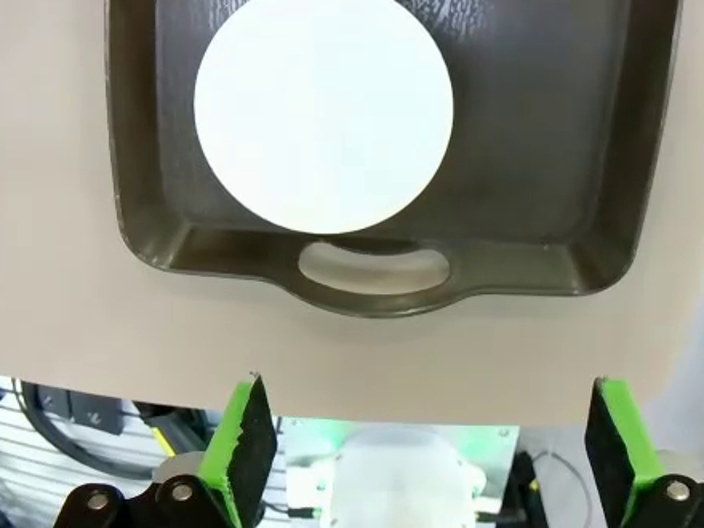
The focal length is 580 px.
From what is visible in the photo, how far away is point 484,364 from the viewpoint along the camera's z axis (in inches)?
14.44

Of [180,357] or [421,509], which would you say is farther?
[421,509]

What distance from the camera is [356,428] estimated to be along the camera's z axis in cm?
58.3

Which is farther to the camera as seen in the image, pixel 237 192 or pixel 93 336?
pixel 93 336

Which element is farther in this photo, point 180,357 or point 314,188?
point 180,357

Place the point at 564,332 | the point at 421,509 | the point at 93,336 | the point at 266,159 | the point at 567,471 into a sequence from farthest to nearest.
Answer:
the point at 567,471
the point at 421,509
the point at 93,336
the point at 564,332
the point at 266,159

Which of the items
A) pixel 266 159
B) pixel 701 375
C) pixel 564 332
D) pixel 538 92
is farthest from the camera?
pixel 701 375

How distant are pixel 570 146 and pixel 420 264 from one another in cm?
10.8

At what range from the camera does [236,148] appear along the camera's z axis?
25.4 cm

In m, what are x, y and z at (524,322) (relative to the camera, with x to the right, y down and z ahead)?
(0.107, 0.037, 0.350)

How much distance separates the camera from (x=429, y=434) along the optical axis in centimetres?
57.1

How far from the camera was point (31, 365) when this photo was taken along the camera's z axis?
0.405 meters

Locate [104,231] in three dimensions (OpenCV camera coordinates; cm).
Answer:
(-15.7, -1.9, 34.5)

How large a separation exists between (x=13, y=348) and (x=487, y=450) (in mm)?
460

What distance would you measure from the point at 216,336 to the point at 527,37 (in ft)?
0.861

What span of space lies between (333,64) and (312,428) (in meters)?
0.440

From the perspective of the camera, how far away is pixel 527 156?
0.300 m

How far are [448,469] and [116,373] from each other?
1.098 ft

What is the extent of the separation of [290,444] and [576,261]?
0.406 m

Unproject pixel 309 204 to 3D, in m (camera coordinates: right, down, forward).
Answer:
(-0.020, -0.027, 0.264)

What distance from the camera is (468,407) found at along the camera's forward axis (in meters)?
0.385

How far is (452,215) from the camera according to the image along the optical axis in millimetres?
320

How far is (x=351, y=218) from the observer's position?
0.266m
